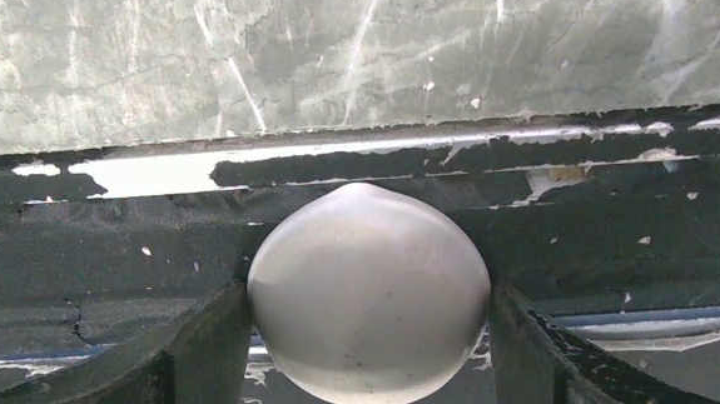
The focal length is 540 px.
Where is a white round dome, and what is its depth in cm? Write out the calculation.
Pixel: (366, 279)
Edges: (289, 218), (449, 378)
Span in pixels = √((449 - 289)² + (378 - 218)²) = 226 px
Physical span ≈ 5.9 cm
Distance = focal length × physical span / span in pixels = 540 × 5.9 / 226 = 14.1 cm
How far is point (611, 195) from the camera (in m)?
0.134
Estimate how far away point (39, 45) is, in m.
0.112
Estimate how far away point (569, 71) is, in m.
0.117
